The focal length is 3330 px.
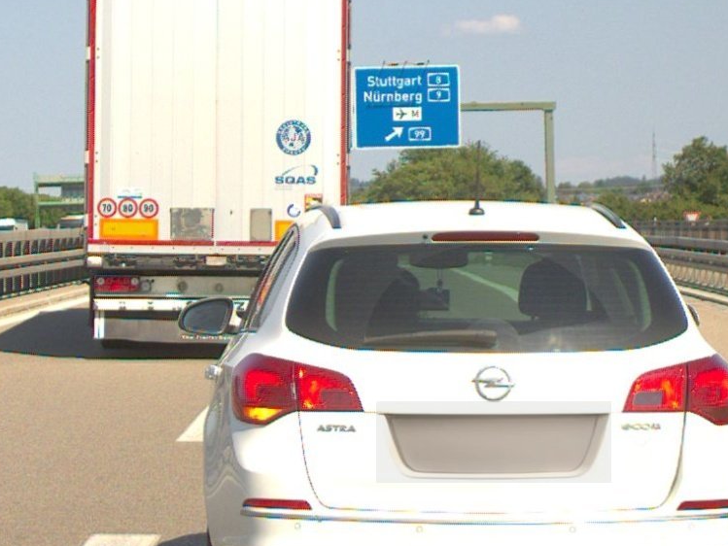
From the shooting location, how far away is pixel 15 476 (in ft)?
58.9

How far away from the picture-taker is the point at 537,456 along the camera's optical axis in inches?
377

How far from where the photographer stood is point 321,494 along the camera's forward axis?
32.4 feet

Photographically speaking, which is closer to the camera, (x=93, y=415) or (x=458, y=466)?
(x=458, y=466)

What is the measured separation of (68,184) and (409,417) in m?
21.8

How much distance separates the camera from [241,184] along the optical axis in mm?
31463

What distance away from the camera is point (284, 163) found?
103 ft

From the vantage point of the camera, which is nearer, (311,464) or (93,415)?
(311,464)

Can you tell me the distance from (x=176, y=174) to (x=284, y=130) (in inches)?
43.3

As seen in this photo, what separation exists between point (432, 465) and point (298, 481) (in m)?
0.61

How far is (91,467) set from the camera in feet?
60.7

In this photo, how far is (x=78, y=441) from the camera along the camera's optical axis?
2043 cm

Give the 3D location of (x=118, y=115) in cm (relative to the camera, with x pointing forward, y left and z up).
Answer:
(3121, 231, 147)

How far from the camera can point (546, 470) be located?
373 inches

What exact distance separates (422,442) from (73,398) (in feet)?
50.7

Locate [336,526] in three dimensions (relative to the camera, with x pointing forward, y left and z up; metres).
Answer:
(9.47, 0.08, -0.71)

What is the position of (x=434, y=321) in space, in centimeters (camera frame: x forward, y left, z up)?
(958, -20, -14)

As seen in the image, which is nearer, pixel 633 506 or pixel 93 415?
pixel 633 506

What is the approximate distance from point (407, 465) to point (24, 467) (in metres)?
9.44

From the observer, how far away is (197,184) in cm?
3144

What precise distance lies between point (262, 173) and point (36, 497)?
14.9 metres
